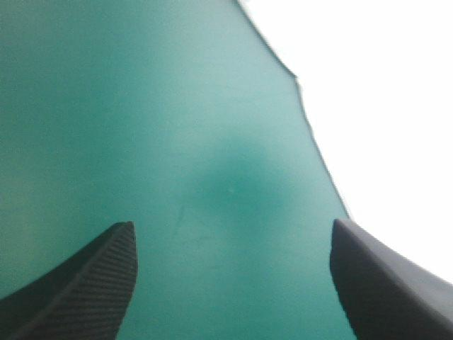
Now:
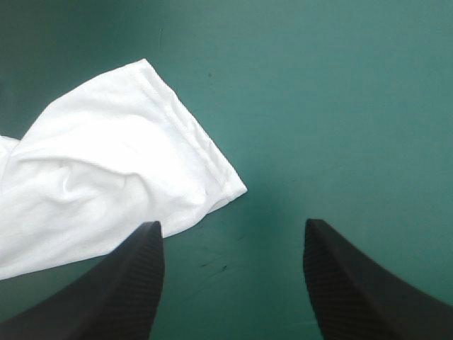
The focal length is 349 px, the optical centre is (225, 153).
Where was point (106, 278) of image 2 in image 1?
on the gripper
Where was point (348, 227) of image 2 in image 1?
out of view
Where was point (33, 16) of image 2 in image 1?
out of view
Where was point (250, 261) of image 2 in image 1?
out of view
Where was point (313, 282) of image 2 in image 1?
on the gripper
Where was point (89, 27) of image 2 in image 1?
[53, 108]
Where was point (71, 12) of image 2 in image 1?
[27, 84]
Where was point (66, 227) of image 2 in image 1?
out of view
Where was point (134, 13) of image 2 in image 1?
[119, 94]
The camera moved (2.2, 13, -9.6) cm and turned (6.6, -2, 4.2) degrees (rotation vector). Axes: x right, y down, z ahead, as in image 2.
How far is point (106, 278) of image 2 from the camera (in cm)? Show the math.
Match in image 1: it moves with the camera, so can't triangulate
Depth ≈ 8.4 cm
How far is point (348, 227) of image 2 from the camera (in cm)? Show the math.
Match in image 1: out of view, so can't triangulate
Depth ≈ 31.5 cm
